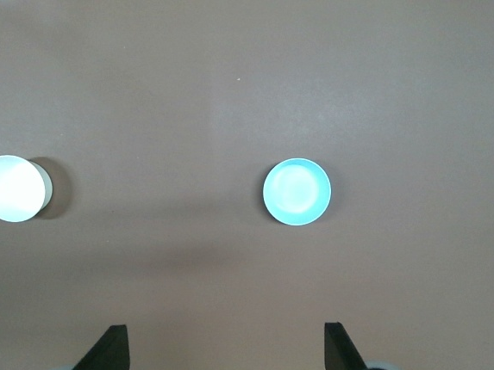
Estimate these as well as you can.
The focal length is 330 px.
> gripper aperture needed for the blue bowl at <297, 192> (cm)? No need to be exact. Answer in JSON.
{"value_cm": 12}
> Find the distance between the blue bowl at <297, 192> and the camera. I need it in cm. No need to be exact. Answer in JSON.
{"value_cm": 63}
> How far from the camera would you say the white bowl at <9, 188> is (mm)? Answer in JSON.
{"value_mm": 597}
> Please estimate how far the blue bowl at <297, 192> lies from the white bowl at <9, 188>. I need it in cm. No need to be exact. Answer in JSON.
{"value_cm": 52}
